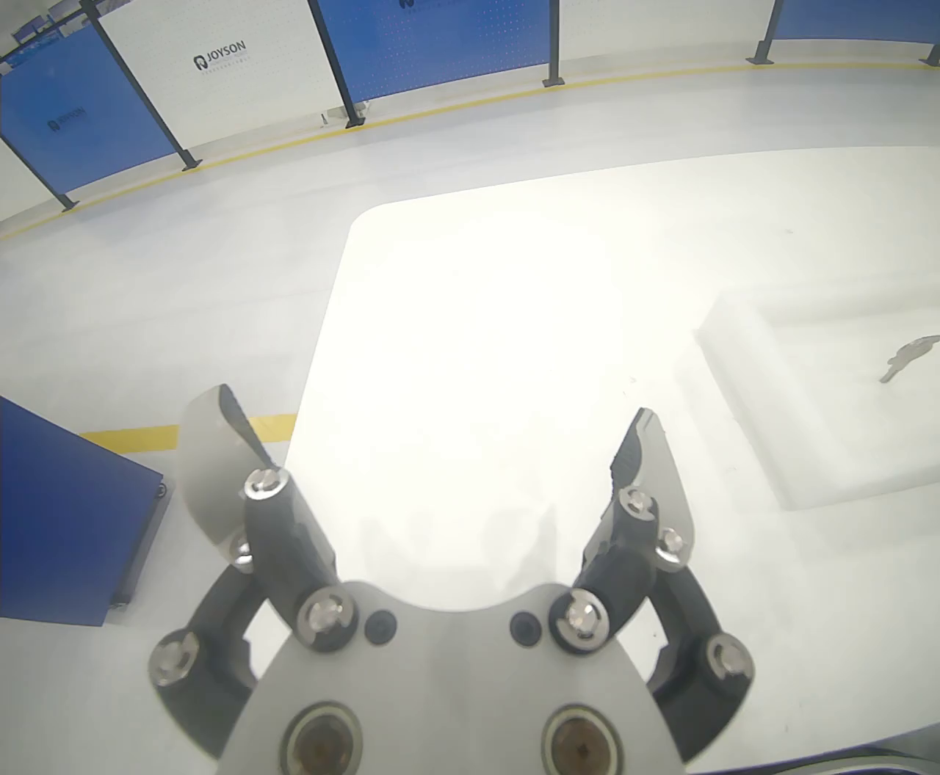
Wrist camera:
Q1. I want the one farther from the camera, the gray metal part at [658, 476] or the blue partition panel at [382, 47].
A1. blue partition panel

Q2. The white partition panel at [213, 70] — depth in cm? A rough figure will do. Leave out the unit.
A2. 228

